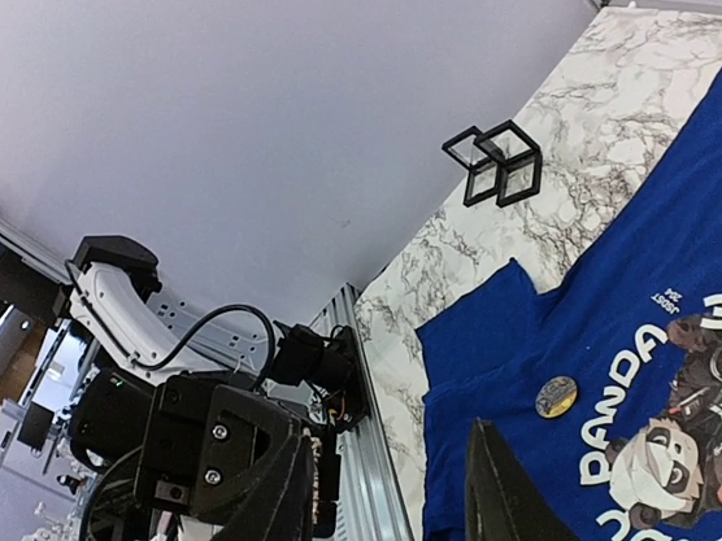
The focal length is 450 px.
For the next grasp on the royal-blue panda T-shirt located at 672,323, shift left or shift right?
Right.
What's the remaining forward stroke to the royal-blue panda T-shirt located at 672,323? Answer in centimetres.
18.1 cm.
